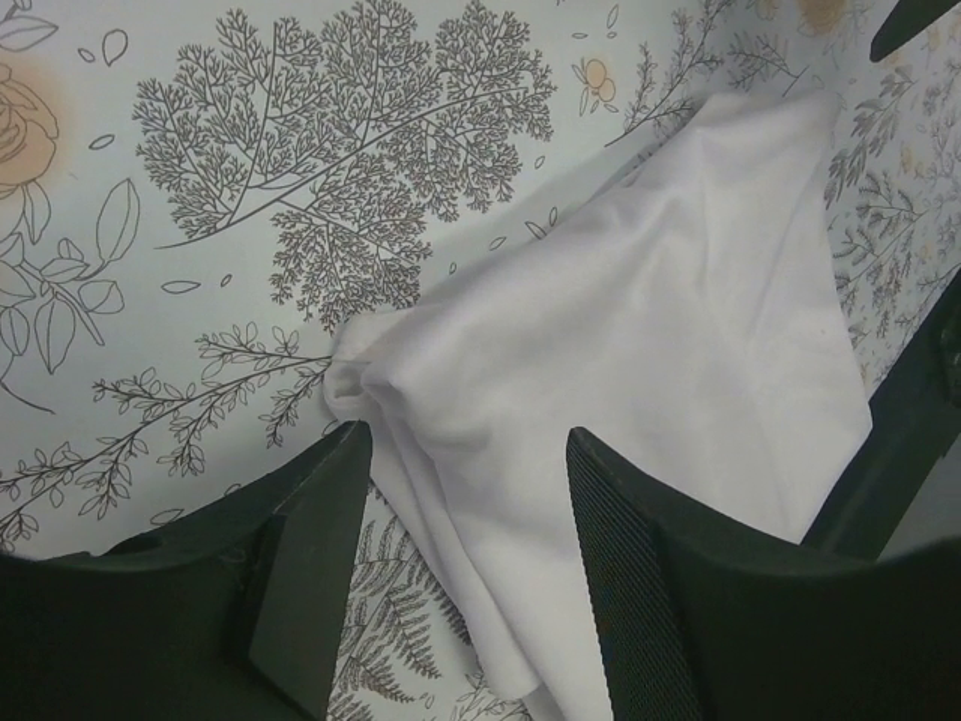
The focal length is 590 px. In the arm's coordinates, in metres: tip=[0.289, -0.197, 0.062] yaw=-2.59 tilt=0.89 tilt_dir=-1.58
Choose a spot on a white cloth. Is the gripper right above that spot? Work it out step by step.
White cloth: at (671, 323)
Where the gripper would land: (420, 418)
Error right in the picture ≈ 0.102 m
Error up in the picture ≈ 0.023 m
Picture right, in the arm's axes = (cos(yaw), sin(yaw)) = (cos(-2.59), sin(-2.59)) = (-0.852, -0.524)
Picture up, in the arm's axes = (-sin(yaw), cos(yaw)) = (0.524, -0.852)
Move = error right · picture right + error up · picture up = 0.102 · (-0.852, -0.524) + 0.023 · (0.524, -0.852) = (-0.075, -0.073) m
New position = tip + move = (0.289, -0.197) + (-0.075, -0.073) = (0.214, -0.270) m
Length of the move = √((-0.075)² + (-0.073)²) = 0.105 m
Lined up (within 0.02 m)? 0.105 ≥ 0.02, so no
